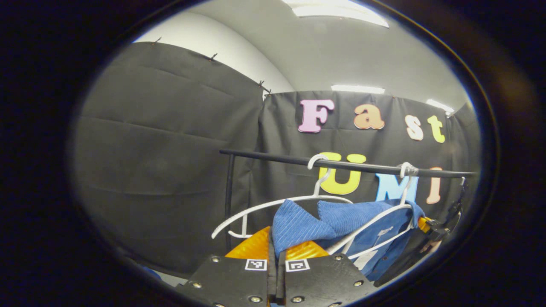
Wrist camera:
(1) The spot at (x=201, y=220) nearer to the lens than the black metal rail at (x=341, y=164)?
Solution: no
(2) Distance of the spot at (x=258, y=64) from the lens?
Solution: ~153.9 centimeters
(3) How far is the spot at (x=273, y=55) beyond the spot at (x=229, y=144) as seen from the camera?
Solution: ~81.8 centimeters
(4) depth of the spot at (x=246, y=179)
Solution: ~104.5 centimeters
